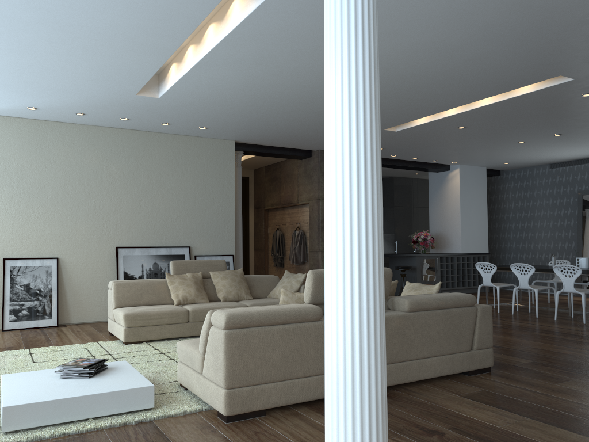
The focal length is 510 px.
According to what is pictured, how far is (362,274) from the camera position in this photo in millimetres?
1429

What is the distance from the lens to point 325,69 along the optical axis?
152 cm

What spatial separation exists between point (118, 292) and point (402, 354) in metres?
3.83

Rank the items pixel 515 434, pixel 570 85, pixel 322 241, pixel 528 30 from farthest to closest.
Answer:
pixel 322 241 → pixel 570 85 → pixel 528 30 → pixel 515 434

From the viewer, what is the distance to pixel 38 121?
7437 millimetres

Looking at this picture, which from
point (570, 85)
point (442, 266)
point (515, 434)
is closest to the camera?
point (515, 434)

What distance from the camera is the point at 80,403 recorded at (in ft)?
10.6

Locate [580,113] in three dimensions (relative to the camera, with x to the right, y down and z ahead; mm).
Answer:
(4083, -1542, 7294)

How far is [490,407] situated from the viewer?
11.6 feet

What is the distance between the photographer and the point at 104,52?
4.91 meters

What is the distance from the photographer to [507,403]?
3608 millimetres

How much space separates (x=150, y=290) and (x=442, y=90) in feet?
14.4

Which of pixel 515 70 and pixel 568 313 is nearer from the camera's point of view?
pixel 515 70

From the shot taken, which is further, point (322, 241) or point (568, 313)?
point (322, 241)

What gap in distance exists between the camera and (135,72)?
546 centimetres

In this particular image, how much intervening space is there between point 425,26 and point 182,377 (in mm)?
3524

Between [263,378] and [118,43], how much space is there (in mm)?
3301

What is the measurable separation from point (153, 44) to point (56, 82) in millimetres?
1752

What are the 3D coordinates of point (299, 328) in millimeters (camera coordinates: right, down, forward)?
(34, 742, 3527)

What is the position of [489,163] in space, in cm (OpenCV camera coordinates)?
(449, -132, 1177)

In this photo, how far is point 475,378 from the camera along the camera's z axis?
169 inches

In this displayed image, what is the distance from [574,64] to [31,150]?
704 cm

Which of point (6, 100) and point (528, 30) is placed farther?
point (6, 100)
